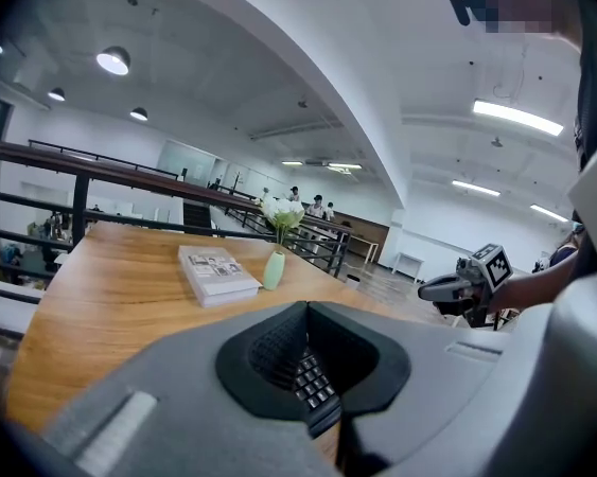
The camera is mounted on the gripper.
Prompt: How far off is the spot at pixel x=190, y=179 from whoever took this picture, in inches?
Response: It's 194.9 inches away.

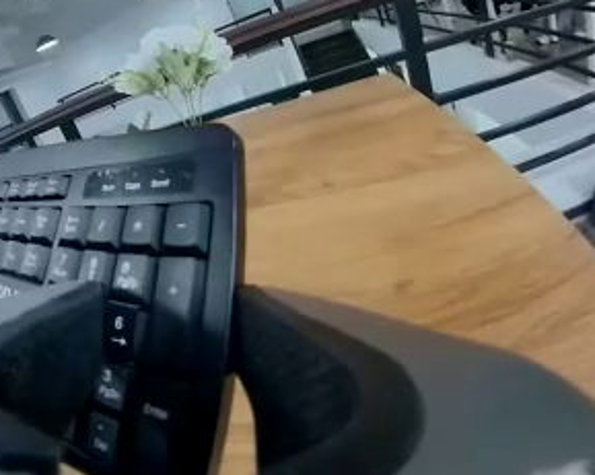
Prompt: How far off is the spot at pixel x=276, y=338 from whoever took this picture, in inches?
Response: It's 3.4 inches away.

